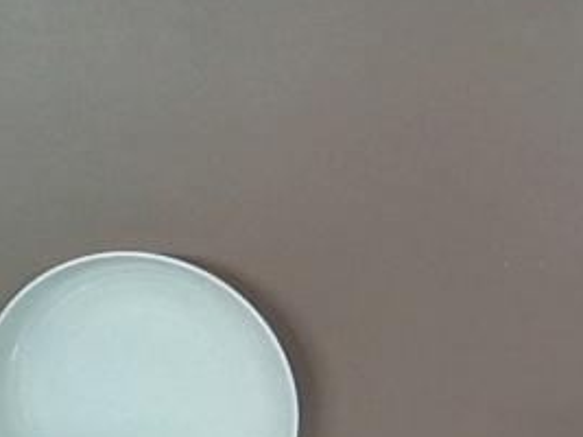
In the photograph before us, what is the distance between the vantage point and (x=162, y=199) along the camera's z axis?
0.54 meters

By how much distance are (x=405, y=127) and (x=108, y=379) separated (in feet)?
0.80

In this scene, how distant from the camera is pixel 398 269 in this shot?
20.27 inches

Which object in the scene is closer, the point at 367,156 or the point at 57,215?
the point at 367,156

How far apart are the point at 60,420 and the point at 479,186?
30.5 centimetres

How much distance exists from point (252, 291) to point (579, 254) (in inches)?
7.98

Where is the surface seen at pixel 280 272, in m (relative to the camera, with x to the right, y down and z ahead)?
(-0.006, 0.034, 0.528)

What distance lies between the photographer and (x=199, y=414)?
0.54 m

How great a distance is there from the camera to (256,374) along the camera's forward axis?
1.739 ft

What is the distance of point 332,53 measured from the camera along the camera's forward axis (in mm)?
507

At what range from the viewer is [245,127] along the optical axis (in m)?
0.52

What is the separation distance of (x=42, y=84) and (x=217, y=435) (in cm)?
23.9

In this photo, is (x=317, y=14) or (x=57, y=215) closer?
(x=317, y=14)

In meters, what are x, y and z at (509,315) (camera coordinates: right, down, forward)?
(0.134, 0.060, 0.506)

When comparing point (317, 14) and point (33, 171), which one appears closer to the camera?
point (317, 14)

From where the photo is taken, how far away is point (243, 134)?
522 mm

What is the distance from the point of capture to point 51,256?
0.55m

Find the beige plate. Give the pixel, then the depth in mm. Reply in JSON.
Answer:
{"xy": [140, 400], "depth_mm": 549}
